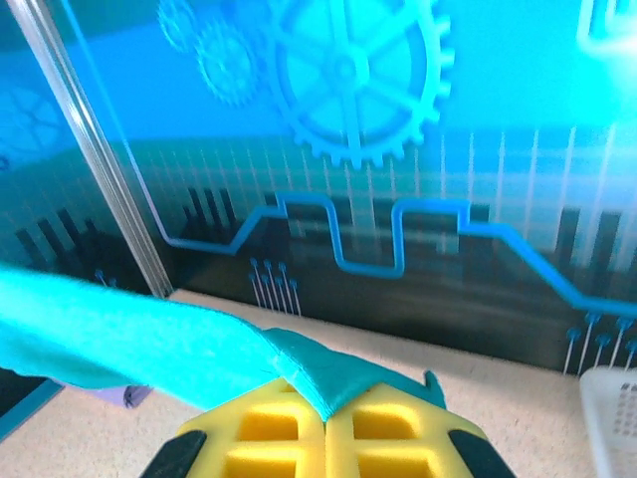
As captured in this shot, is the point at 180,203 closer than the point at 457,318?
No

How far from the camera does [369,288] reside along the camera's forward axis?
0.723 metres

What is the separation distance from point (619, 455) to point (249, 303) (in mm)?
711

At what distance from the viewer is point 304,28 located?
0.532 meters

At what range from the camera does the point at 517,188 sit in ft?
1.683

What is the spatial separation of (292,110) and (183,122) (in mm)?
241

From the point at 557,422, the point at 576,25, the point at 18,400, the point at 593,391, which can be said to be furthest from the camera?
the point at 18,400

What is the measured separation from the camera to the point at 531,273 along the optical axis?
563mm

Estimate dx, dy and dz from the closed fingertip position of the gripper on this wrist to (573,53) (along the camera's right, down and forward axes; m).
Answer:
(0.271, -0.238, 0.320)

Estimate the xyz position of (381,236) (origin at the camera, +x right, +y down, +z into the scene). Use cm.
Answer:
(10.3, -1.1, 65.2)

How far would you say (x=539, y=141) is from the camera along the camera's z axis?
18.58 inches

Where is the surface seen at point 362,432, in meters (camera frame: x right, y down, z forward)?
(0.008, 0.035, 0.072)

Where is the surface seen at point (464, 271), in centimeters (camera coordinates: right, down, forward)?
(22.7, 4.5, 61.3)

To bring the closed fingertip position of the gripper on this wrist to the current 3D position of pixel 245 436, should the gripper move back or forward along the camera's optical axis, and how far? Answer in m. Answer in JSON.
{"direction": "back", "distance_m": 0.025}

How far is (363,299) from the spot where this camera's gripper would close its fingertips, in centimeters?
66.1

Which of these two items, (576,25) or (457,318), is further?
(457,318)

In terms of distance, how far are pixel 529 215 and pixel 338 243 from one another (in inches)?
12.16

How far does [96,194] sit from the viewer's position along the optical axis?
2.885ft

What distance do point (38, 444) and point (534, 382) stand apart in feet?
2.791

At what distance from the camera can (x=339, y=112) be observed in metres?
0.573

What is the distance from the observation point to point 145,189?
881 mm

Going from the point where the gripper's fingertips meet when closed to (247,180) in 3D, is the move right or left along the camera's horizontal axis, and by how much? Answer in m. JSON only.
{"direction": "left", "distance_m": 0.137}

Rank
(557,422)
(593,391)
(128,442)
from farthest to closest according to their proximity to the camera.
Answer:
(128,442) → (557,422) → (593,391)

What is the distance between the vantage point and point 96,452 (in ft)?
2.116

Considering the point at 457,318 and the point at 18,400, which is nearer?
the point at 457,318

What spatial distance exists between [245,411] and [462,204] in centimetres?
54.2

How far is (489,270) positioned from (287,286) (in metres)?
0.407
